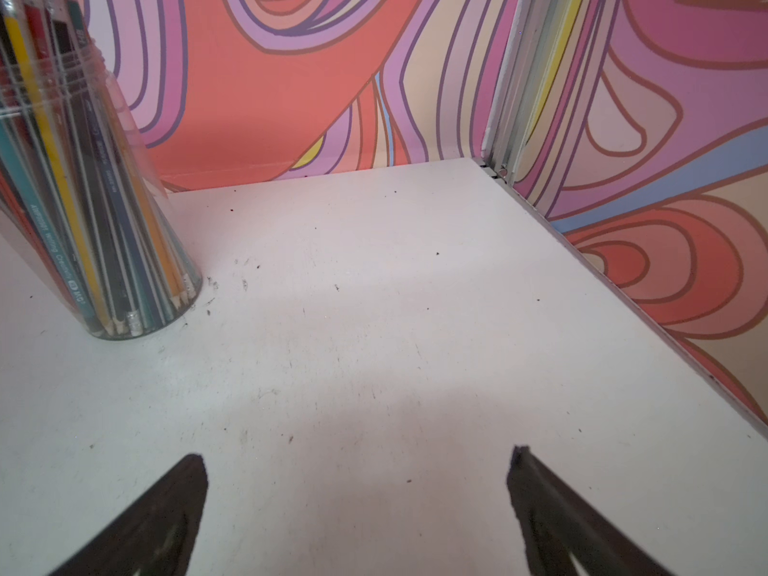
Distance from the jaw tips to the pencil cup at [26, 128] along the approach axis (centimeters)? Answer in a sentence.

The remaining forward travel before the fingers are even with the pencil cup is 9.6 centimeters.

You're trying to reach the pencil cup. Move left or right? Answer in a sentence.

For alignment with the pencil cup, the direction of travel is left.

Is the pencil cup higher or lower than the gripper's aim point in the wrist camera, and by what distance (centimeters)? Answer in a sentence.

The TCP, moving up or down in the tool frame to center on the pencil cup, needs to go 8.2 centimeters up.

